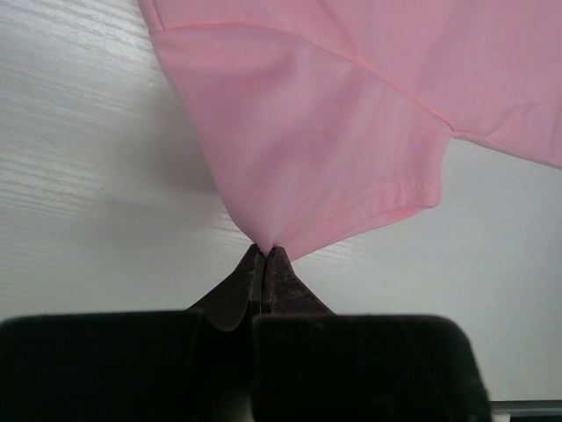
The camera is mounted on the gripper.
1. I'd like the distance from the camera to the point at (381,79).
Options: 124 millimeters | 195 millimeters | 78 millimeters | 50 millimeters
195 millimeters
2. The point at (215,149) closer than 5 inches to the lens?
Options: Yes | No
No
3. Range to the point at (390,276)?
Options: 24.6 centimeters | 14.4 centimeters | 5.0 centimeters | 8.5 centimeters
24.6 centimeters
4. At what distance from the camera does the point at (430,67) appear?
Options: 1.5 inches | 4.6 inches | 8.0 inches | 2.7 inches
8.0 inches
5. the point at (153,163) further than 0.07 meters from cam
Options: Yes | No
Yes
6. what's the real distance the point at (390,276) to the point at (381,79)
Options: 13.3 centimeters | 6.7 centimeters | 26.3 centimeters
13.3 centimeters
